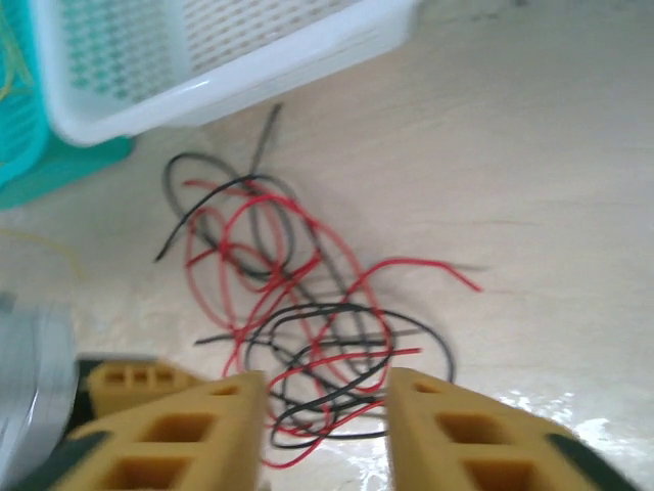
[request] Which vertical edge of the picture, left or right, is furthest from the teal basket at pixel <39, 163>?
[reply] right
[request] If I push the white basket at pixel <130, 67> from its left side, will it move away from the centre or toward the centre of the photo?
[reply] toward the centre
